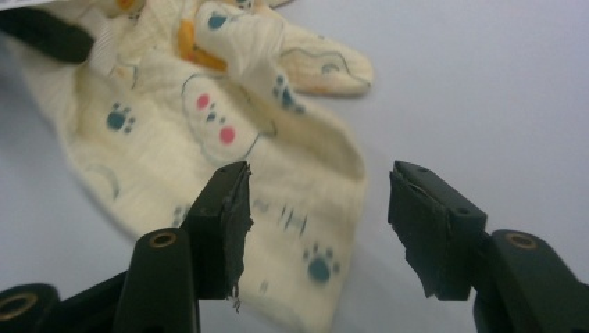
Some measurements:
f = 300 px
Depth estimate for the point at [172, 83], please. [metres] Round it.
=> 0.19 metres
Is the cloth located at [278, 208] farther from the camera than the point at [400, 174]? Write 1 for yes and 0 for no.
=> 1
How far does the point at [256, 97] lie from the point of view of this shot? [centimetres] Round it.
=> 18 centimetres
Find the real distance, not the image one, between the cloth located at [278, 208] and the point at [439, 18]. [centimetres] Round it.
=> 20 centimetres
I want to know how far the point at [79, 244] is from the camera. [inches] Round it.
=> 6 inches
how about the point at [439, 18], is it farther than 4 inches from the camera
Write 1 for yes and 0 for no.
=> 1
